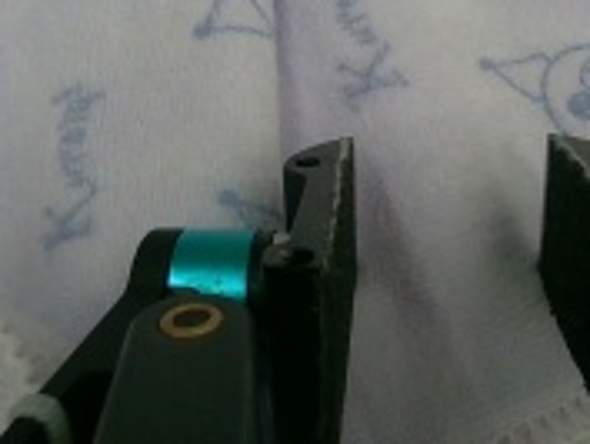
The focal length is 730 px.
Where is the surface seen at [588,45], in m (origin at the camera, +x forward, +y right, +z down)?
(0.115, 0.049, -0.030)

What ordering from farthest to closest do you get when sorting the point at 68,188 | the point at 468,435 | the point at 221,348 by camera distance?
1. the point at 68,188
2. the point at 468,435
3. the point at 221,348

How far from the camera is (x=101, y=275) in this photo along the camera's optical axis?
99 mm

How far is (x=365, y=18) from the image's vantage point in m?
0.122

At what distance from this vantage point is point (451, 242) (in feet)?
0.347

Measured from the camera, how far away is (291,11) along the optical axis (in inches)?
4.95

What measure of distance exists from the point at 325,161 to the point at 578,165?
0.030m

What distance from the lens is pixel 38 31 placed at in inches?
4.93

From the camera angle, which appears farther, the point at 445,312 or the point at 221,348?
the point at 445,312

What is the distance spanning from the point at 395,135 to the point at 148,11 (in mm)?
49

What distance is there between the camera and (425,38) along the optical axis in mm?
120

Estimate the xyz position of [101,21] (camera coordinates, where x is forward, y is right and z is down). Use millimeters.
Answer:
(125, -32, -34)

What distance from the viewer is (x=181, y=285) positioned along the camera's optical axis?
7.9cm

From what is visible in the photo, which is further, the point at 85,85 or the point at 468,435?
the point at 85,85

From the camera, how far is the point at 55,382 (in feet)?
0.233

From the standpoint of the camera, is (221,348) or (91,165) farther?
(91,165)

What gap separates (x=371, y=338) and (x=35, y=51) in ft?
0.242

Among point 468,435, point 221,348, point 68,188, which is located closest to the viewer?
point 221,348

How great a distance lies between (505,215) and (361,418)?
37 mm

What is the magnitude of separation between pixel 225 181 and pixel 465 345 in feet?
0.133

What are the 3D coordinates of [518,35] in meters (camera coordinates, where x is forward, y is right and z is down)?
(0.118, 0.038, -0.032)

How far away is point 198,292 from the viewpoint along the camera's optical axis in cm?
7.8
